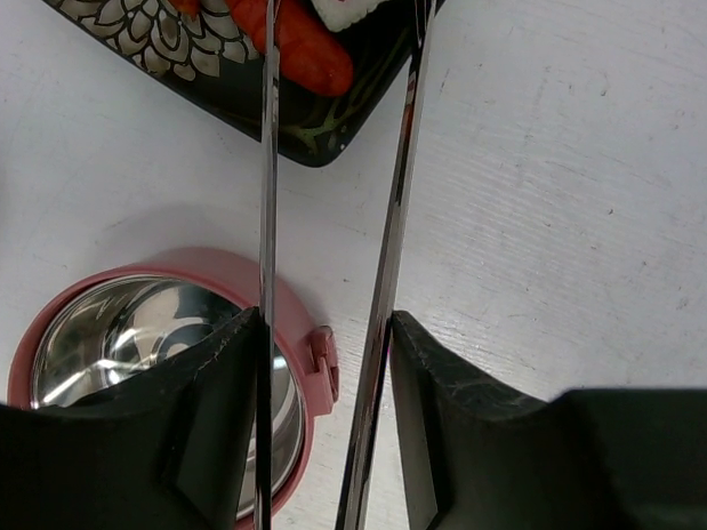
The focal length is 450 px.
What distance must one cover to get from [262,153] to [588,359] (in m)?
0.22

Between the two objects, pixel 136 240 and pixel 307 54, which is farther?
pixel 136 240

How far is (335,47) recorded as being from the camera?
0.21 meters

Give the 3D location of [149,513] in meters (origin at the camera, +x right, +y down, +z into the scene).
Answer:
(-0.032, 0.038, 0.068)

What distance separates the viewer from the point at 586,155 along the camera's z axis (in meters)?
0.24

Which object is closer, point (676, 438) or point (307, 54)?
point (676, 438)

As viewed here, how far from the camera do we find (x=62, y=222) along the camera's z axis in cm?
25.4

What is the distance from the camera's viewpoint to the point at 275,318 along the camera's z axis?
21.0 cm

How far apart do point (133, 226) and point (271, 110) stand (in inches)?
4.18

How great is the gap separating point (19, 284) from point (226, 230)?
13.2cm

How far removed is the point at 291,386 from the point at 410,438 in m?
0.16

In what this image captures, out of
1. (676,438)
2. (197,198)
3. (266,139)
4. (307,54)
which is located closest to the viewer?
(676,438)

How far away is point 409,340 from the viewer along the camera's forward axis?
0.11m

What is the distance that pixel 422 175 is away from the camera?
0.25m

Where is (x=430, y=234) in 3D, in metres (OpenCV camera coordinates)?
(0.043, -0.017, 0.253)

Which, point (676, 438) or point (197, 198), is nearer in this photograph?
point (676, 438)

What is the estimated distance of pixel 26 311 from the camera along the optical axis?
26.4 centimetres

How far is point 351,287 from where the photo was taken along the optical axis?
0.26 m

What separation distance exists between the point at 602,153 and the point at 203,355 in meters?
0.24

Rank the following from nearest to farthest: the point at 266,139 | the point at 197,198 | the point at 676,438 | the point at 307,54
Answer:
the point at 676,438
the point at 307,54
the point at 266,139
the point at 197,198

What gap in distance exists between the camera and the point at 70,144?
24.7 centimetres

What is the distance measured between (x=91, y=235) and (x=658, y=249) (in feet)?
1.06

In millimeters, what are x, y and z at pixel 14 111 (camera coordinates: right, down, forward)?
(-190, -86, 244)
